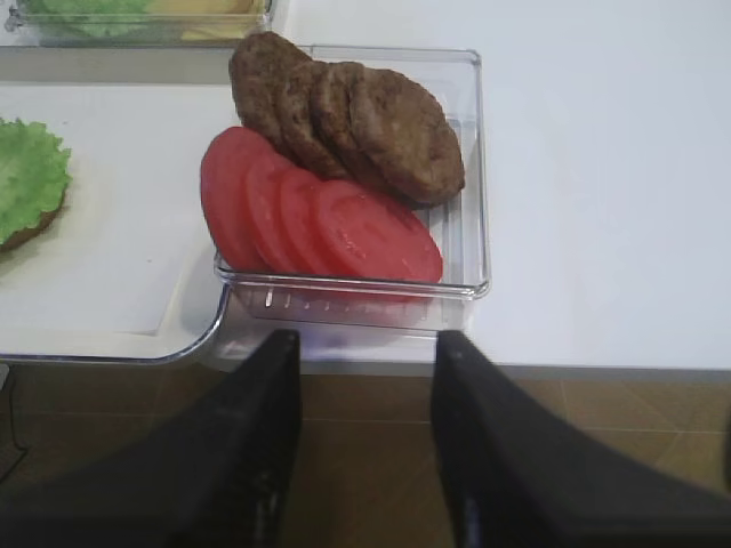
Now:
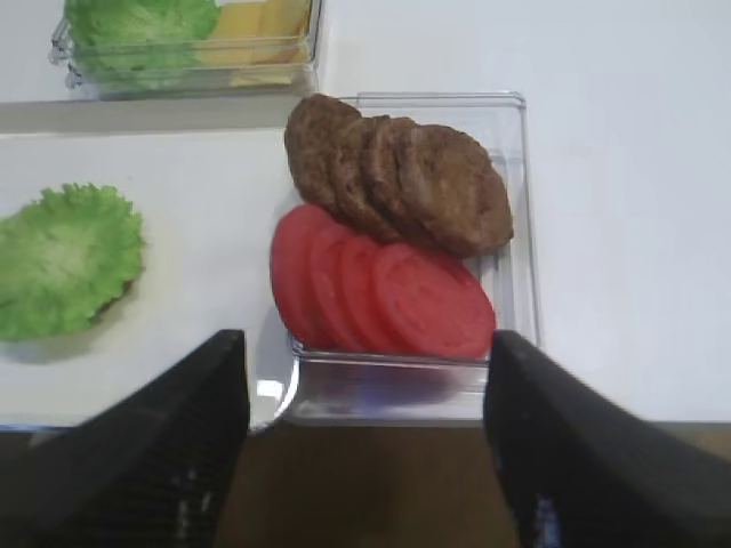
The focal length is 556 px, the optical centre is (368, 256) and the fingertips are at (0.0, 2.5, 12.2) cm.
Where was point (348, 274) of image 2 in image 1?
[288, 201]
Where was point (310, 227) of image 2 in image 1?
[249, 151]
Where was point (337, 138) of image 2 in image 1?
[286, 73]
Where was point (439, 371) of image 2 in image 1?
[382, 306]
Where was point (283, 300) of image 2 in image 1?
[215, 220]
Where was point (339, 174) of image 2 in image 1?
[286, 104]
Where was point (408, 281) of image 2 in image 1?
[352, 216]
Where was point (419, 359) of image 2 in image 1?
[361, 282]
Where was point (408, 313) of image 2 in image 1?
[351, 243]
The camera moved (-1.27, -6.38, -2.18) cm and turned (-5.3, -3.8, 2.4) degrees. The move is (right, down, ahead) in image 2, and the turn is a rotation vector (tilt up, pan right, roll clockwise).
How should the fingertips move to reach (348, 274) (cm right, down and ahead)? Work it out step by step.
Match in image 1: (288, 201)
Lens distortion: small
With the camera's turn undone = (288, 201) rotated by (5.3, 3.8, -2.4) degrees = (321, 152)
Shift in y = 152 - 274 = -122 px
Pixels from centre = 152 - 256 = -104 px
Depth = (focal length · move down - pixels from centre · move ahead) / shift = (556 · (-6.38) - (-104) · (-2.18)) / (-122) = (-3547.28 - 226.72) / (-122) = -3774 / (-122) = 30.9 cm
Right of the camera = (x - centre x) · depth / focal length = (348 - 368) · 30.9 / 556 = -1.1 cm
Down from the camera = (y - centre y) · depth / focal length = (274 - 256) · 30.9 / 556 = 1.0 cm
Offset = (right, down, depth) - fingertips = (-1.1, 1.0, 30.9) - (0.0, 2.5, 12.2) = (-1.1, -1.5, 18.7) cm
If I closed now, would that point be between the fingertips? no
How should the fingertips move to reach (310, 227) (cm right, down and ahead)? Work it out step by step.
Match in image 1: (249, 151)
Lens distortion: small
With the camera's turn undone = (249, 151) rotated by (5.3, 3.8, -2.4) degrees = (280, 103)
Shift in y = 103 - 227 = -124 px
Pixels from centre = 103 - 256 = -153 px
Depth = (focal length · move down - pixels from centre · move ahead) / shift = (556 · (-6.38) - (-153) · (-2.18)) / (-124) = (-3547.28 - 333.54) / (-124) = -3880.82 / (-124) = 31.3 cm
Right of the camera = (x - centre x) · depth / focal length = (310 - 368) · 31.3 / 556 = -3.3 cm
Down from the camera = (y - centre y) · depth / focal length = (227 - 256) · 31.3 / 556 = -1.6 cm
Offset = (right, down, depth) - fingertips = (-3.3, -1.6, 31.3) - (0.0, 2.5, 12.2) = (-3.3, -4.1, 19.1) cm
If I closed now, would that point be between the fingertips? no
